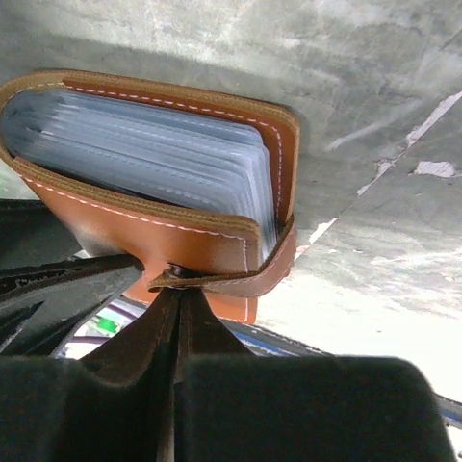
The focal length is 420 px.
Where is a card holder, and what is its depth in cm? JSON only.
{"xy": [208, 243], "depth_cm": 9.7}
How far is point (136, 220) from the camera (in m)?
0.10
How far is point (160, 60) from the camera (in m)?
0.09
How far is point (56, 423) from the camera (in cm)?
3.3
